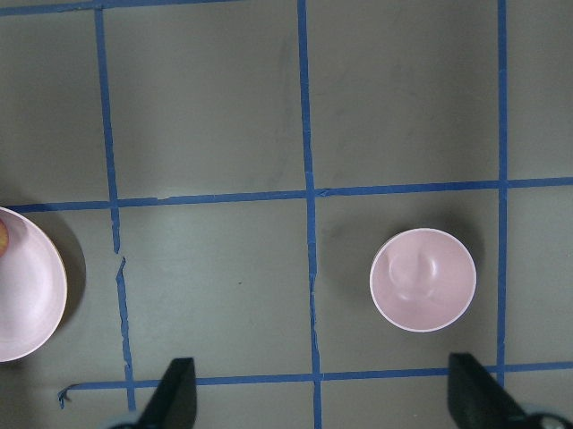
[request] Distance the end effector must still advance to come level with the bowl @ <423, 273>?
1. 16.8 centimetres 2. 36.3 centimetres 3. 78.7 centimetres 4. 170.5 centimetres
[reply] 2.
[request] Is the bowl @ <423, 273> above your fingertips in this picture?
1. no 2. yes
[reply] 2.
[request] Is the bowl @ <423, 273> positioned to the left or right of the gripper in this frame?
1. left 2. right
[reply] 2.
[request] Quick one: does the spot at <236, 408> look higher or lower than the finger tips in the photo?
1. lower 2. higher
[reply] 1.
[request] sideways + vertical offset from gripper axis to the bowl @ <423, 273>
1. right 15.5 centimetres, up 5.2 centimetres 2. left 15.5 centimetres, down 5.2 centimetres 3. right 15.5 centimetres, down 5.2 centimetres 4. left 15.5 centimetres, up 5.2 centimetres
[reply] 3.
